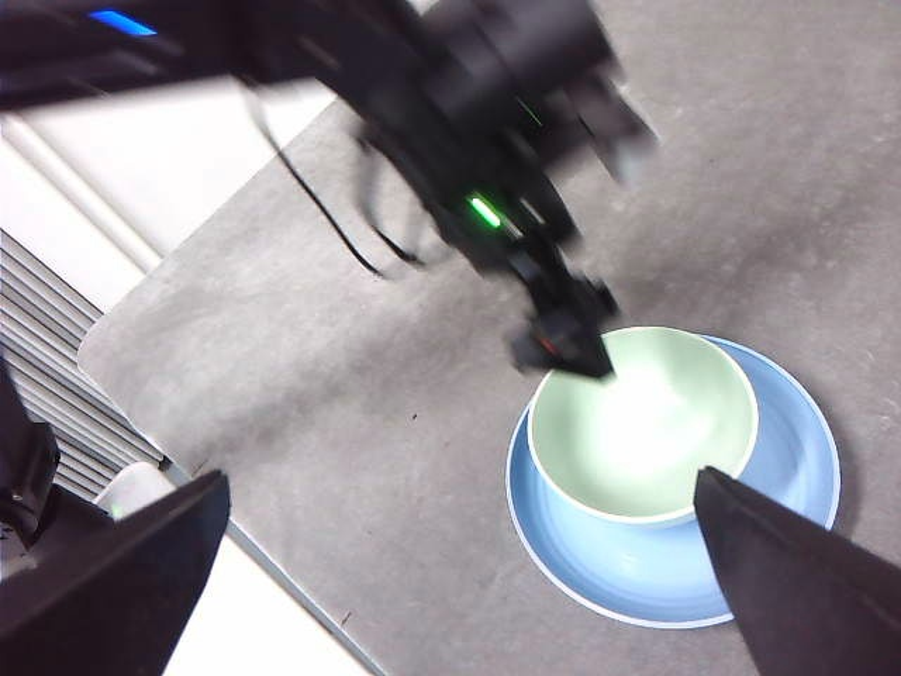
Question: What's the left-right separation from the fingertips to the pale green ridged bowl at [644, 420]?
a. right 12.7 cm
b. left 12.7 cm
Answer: a

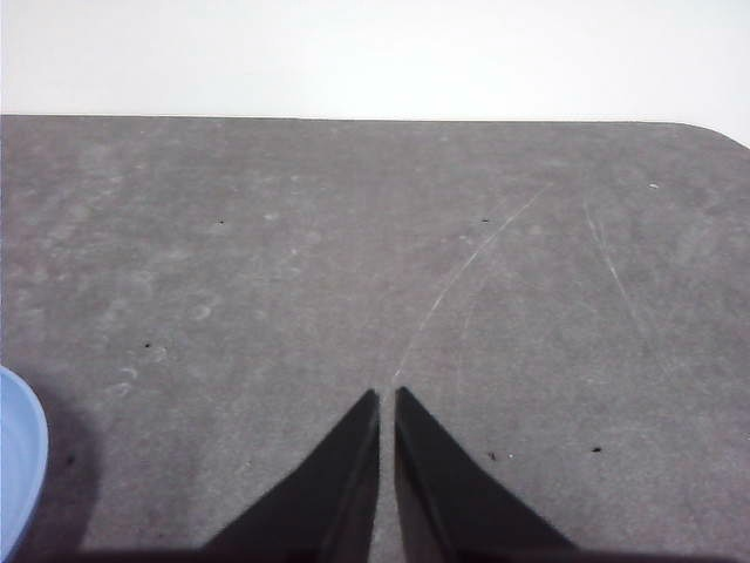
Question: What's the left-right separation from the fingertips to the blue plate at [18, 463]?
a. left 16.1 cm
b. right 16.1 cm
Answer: a

